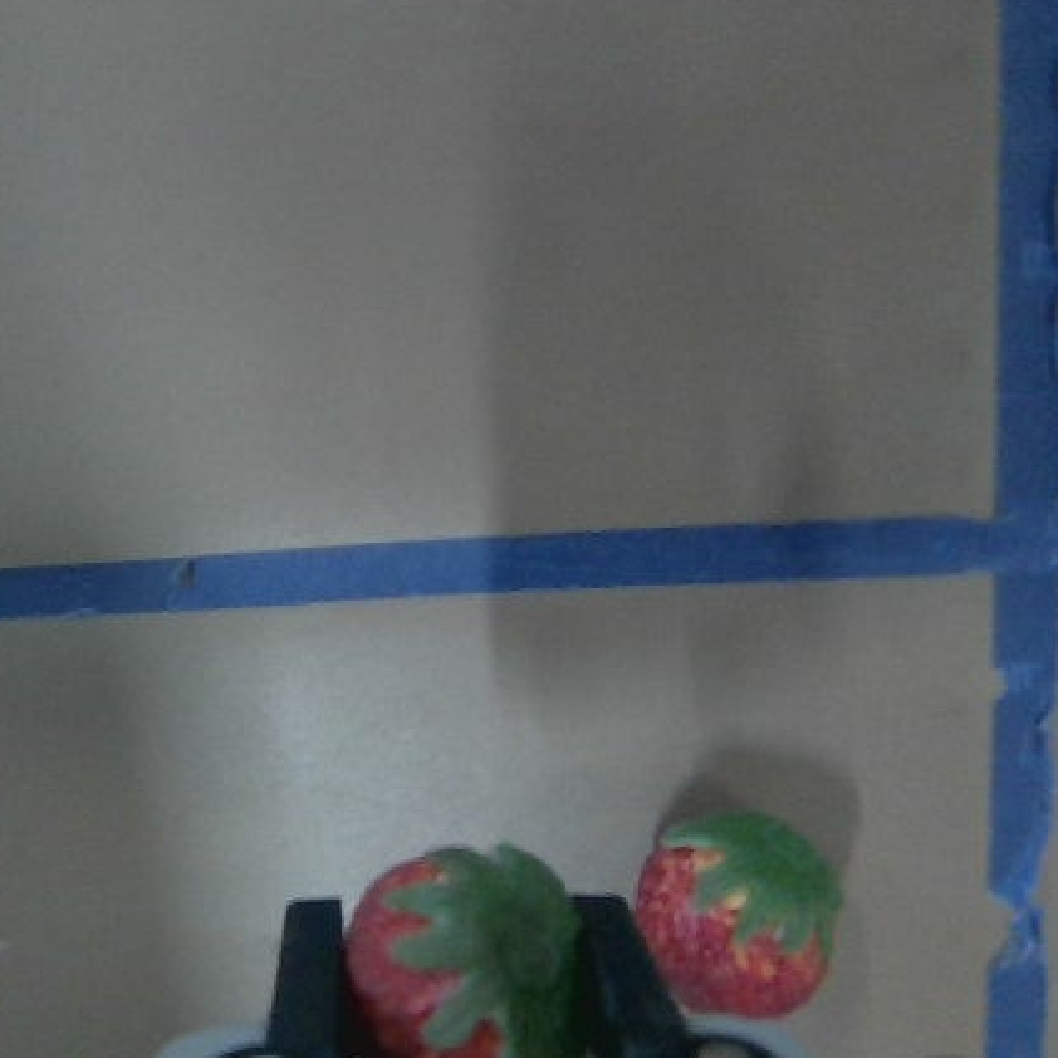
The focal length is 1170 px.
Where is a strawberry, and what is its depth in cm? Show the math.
Position in the image: (735, 910)
Opposite edges: (717, 1012), (754, 812)
Size in pixels = √((754 - 717)² + (1012 - 812)²) = 203 px
Actual size ≈ 3.1 cm
Distance from the camera = focal length × actual size / size in pixels = 1170 × 3.1 / 203 = 17.9 cm
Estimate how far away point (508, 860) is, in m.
0.146
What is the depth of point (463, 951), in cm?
13.2
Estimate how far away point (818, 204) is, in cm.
17.8
